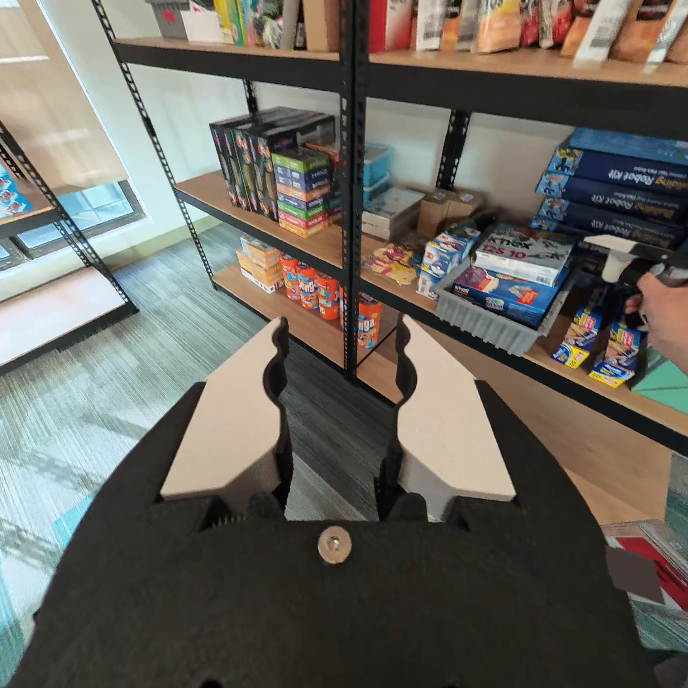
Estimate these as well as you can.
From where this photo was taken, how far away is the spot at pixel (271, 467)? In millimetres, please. Around 71 millimetres.
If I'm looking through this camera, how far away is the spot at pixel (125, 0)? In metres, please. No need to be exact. Around 1.61 metres.
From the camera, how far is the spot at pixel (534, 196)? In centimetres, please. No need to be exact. Around 103 centimetres.
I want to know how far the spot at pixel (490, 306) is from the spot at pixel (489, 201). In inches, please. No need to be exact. Around 24 inches.
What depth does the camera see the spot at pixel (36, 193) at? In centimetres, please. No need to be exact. Around 137 centimetres.
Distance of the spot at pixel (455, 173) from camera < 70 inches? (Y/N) Y.
